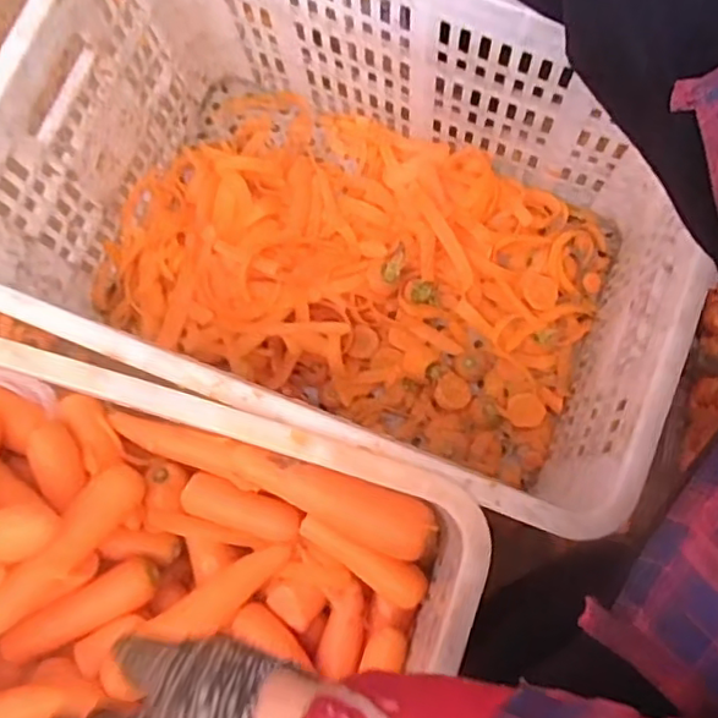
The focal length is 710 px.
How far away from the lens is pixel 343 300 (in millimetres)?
716

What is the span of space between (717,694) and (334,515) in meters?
0.329

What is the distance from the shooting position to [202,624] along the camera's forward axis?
576 millimetres

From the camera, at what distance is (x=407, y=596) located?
574 millimetres

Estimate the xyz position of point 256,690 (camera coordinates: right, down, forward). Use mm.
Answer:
(-43, 142, 311)

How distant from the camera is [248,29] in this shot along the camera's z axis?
703 millimetres

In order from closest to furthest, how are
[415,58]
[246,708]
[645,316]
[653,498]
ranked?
1. [246,708]
2. [645,316]
3. [415,58]
4. [653,498]

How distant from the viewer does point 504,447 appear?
71.5cm

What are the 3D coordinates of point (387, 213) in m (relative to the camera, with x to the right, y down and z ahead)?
(0.031, -0.152, 0.740)

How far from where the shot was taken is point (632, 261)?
0.641 meters

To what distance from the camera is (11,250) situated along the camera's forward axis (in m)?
0.600

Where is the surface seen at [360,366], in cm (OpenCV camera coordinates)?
(0.3, 0.7, 72.7)

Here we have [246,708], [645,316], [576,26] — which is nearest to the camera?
[246,708]

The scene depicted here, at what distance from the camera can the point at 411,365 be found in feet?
2.368

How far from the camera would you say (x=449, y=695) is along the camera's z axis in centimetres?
30.2

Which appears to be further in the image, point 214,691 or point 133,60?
point 133,60

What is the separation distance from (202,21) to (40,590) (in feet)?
1.755

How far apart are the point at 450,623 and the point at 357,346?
345 mm

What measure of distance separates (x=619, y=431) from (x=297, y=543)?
0.283 m

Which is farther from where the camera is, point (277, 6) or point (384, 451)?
point (277, 6)

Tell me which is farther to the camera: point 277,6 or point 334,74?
point 334,74

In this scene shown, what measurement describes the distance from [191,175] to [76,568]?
16.11 inches

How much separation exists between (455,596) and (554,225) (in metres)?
0.447
